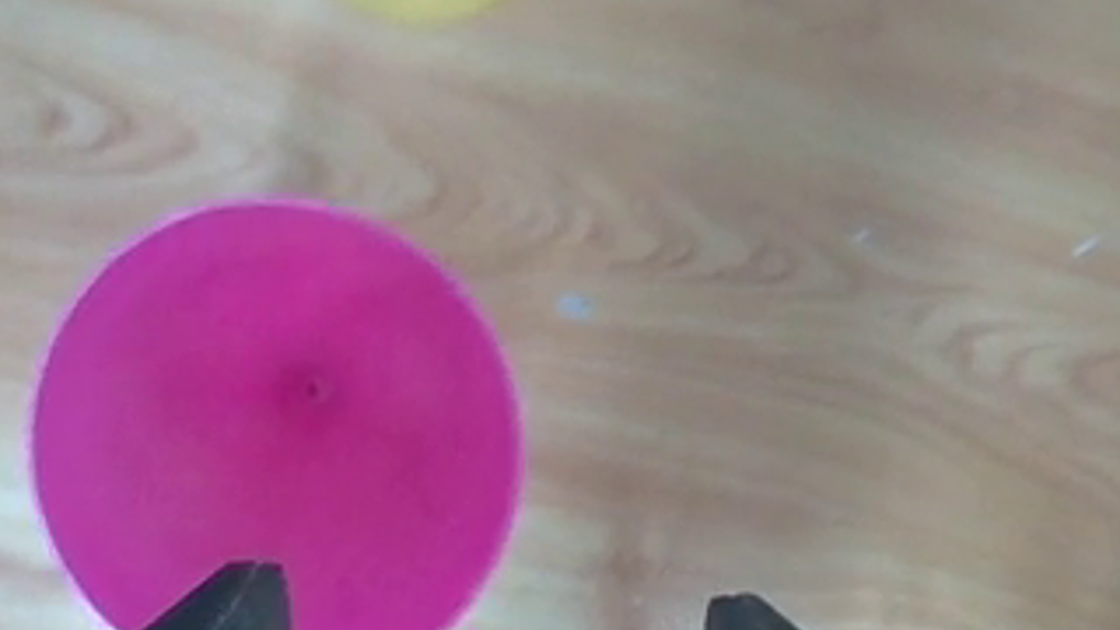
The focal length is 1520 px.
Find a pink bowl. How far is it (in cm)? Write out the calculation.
Position in the image: (278, 404)
Endpoints: (50, 357), (509, 519)
Size in the image = sqrt((509 - 50)**2 + (519 - 357)**2) = 487 px
Physical size ~ 8.0 cm
Depth = focal length * physical size / size in the image = 1520 * 8.0 / 487 = 25.0 cm
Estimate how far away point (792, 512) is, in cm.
42.7
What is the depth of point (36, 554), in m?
0.41
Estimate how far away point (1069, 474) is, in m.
0.43
